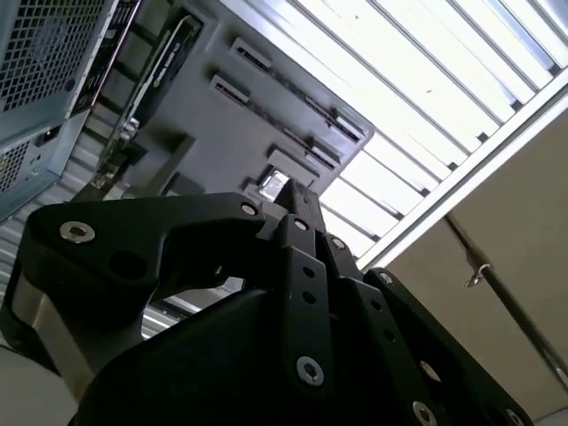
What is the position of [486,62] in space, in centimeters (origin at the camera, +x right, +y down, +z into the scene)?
(18.9, -13.9, 32.2)

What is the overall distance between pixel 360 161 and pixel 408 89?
0.084 metres

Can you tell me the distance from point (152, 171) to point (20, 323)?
32.2 centimetres

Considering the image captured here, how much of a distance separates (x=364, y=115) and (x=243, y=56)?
0.131m

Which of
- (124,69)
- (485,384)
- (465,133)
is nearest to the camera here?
(485,384)

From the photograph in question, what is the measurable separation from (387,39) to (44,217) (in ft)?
1.052

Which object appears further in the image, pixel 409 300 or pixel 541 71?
pixel 541 71

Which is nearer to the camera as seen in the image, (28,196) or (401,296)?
(401,296)

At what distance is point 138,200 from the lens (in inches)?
3.54

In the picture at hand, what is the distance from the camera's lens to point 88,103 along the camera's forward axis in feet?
1.061

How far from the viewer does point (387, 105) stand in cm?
34.3

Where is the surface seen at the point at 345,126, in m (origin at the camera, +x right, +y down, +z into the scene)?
(0.060, -0.083, 0.339)

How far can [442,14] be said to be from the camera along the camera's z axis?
0.301 meters

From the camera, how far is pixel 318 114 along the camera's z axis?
341mm

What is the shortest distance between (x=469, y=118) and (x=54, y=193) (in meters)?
0.459

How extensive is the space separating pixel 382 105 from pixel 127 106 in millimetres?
232

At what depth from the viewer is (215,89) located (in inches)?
12.22

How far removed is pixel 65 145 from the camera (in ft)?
1.181

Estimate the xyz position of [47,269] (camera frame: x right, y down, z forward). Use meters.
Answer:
(-0.044, 0.011, 0.065)

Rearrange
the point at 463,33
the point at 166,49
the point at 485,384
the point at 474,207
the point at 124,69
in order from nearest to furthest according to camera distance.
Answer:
1. the point at 485,384
2. the point at 166,49
3. the point at 463,33
4. the point at 124,69
5. the point at 474,207

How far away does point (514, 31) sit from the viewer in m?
0.308

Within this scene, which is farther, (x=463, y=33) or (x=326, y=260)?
(x=463, y=33)

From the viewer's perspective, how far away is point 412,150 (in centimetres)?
36.8
